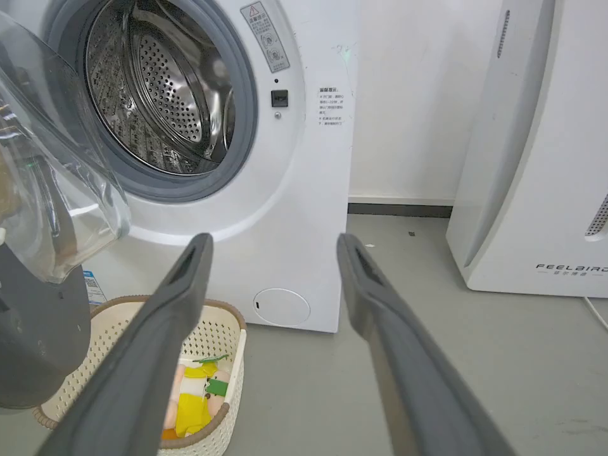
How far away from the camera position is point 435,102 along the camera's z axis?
0.851 meters

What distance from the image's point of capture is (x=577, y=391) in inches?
22.52

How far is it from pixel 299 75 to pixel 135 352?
391 millimetres

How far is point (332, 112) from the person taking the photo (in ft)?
1.301

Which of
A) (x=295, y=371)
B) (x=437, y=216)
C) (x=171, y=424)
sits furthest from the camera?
(x=437, y=216)

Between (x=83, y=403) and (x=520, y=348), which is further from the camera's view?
(x=520, y=348)

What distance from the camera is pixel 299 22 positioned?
0.347 meters

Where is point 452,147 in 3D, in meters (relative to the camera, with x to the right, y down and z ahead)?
(0.410, -0.226, 0.910)

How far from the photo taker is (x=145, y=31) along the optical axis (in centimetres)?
67.4

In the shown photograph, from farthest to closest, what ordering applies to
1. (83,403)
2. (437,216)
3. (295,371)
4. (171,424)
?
(437,216) > (295,371) > (171,424) > (83,403)

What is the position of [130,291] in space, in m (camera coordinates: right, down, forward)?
(-0.377, 0.139, 0.641)

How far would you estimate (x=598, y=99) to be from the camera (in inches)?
19.58

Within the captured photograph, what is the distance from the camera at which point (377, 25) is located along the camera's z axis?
76.8 cm

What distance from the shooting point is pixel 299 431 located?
0.513m

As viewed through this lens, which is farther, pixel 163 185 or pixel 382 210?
pixel 382 210

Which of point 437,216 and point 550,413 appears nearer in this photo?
point 550,413

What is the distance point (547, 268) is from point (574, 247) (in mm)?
66

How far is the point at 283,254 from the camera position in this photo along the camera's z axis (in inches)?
21.16

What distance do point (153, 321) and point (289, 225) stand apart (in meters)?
0.430

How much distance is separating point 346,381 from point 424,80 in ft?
2.425

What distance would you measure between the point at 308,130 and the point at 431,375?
38.2 centimetres

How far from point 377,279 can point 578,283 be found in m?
0.841

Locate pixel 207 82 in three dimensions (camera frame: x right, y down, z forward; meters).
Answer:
(-0.244, -0.370, 0.760)
